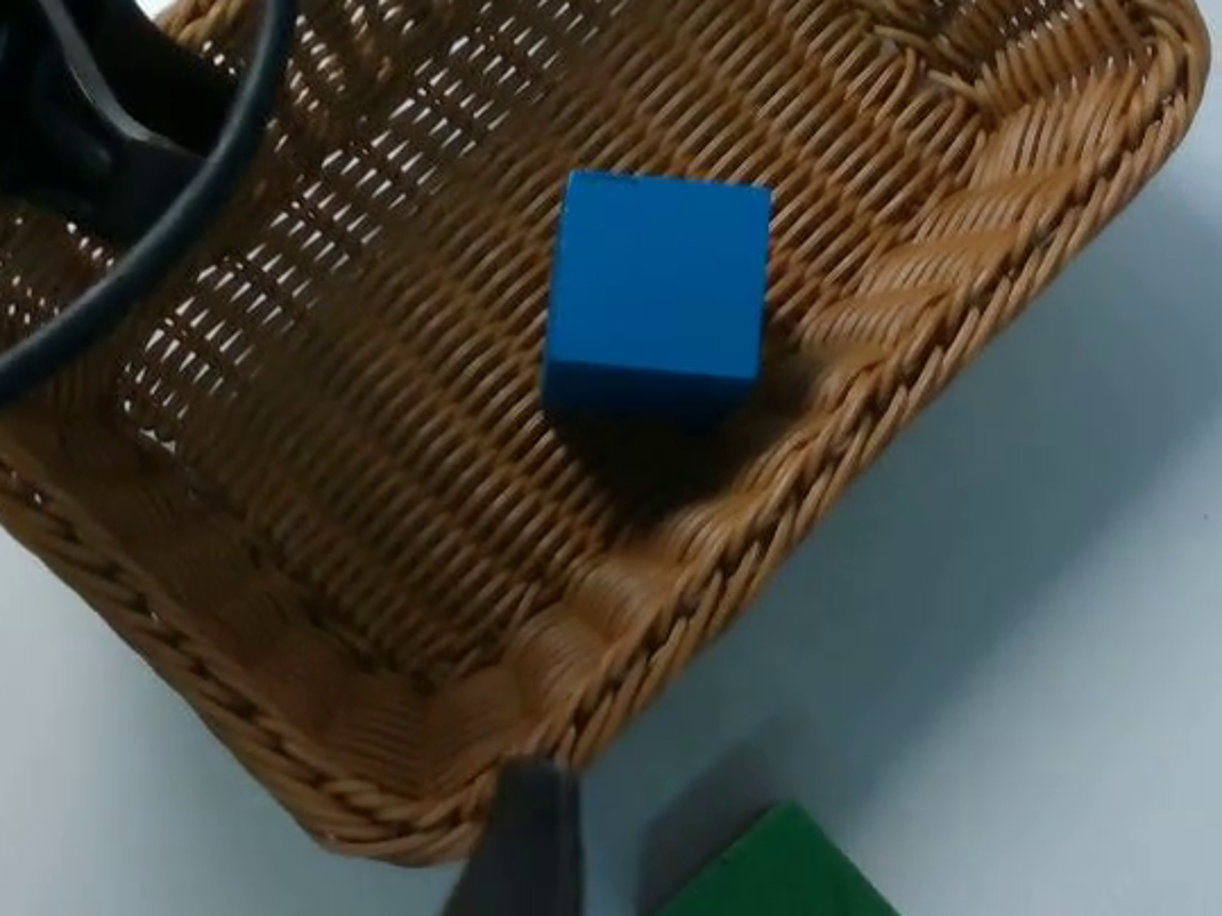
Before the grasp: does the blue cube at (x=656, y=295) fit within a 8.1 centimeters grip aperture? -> Yes
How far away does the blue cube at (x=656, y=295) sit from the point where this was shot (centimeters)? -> 33.2 centimeters
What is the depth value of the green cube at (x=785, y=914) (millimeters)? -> 309 millimeters
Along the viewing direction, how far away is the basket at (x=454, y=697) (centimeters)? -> 35.7 centimeters
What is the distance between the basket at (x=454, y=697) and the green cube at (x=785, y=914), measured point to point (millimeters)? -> 98 millimeters
